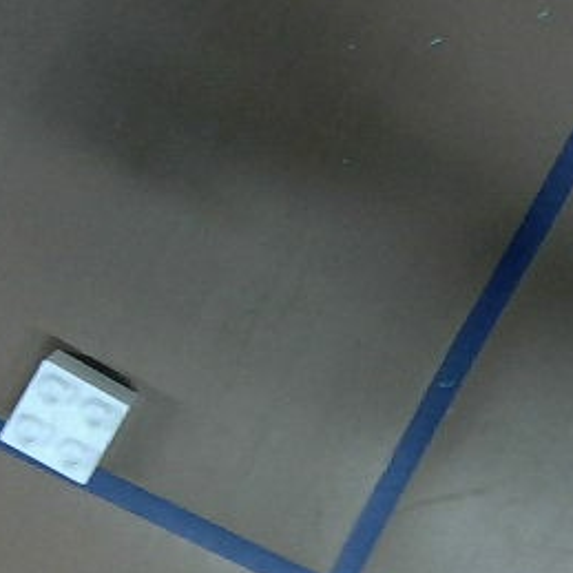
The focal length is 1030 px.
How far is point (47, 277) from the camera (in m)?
0.357
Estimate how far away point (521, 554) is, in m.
0.385
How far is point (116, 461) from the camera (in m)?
0.368
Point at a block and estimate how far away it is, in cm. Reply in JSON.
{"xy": [69, 414], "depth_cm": 34.4}
